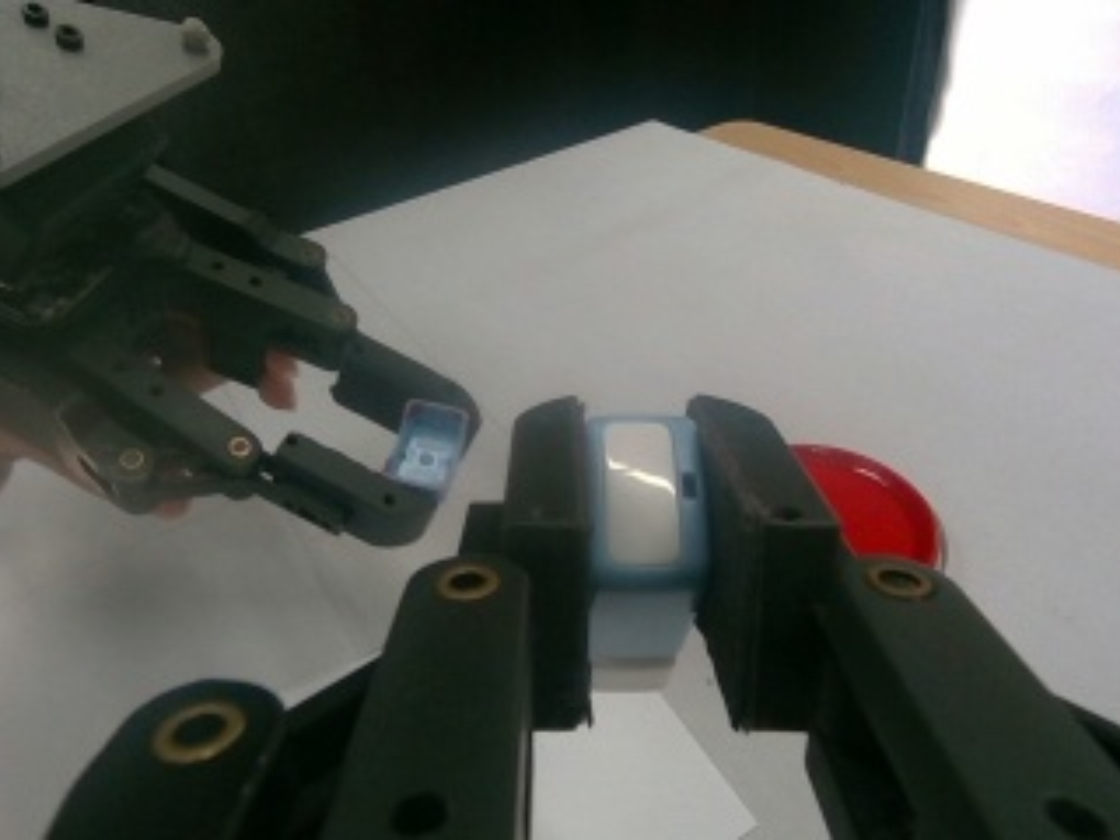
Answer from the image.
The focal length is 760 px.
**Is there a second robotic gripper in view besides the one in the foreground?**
Yes, another dark gripper is visible on the left.

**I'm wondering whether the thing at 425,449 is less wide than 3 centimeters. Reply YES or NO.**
YES

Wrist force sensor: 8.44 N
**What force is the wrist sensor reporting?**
The wrist sensor is reporting 8.44 N.

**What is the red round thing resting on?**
The white tabletop

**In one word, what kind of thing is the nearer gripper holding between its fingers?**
Container

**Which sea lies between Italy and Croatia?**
The Adriatic Sea lies between Italy and Croatia.

